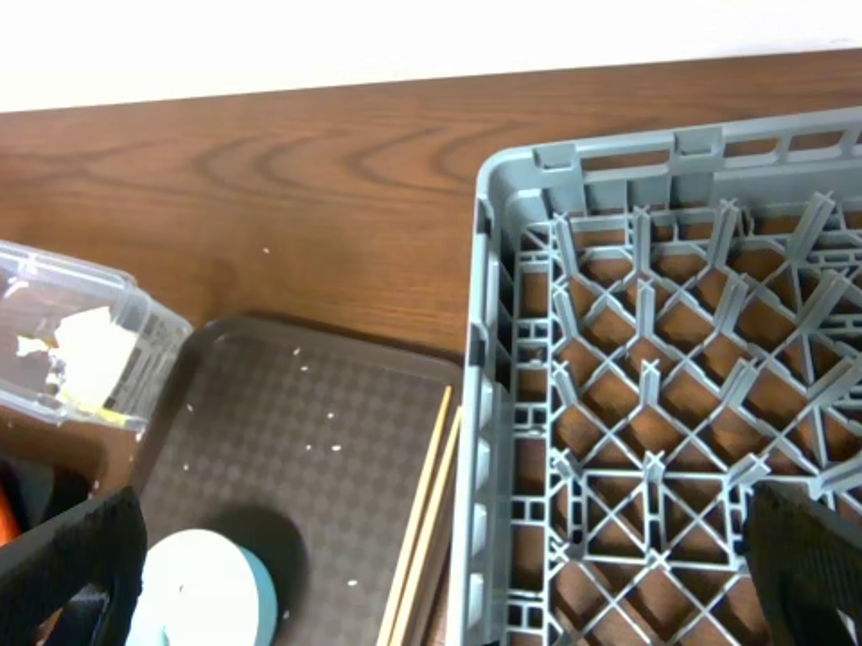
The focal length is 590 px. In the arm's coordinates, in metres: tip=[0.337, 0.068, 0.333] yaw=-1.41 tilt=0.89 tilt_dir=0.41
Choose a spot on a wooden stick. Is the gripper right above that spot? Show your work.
Wooden stick: pixel (440, 420)
Spot straight below the gripper: (597, 572)
Offset right in the image ≈ -0.110 m
Offset up in the image ≈ 0.109 m
Image right, in the arm's axes = (cos(yaw), sin(yaw)) = (cos(-1.41), sin(-1.41)) = (0.160, -0.987)
Image up, in the arm's axes = (-sin(yaw), cos(yaw)) = (0.987, 0.160)
Move = offset right * image right + offset up * image up = -0.110 * (0.160, -0.987) + 0.109 * (0.987, 0.160) = (0.090, 0.126) m
Goal = tip + move = (0.337, 0.068) + (0.090, 0.126) = (0.427, 0.194) m
Distance to move = sqrt(0.090^2 + 0.126^2) = 0.155 m
Lined up (within 0.02 m)? 0.155 >= 0.02, so no
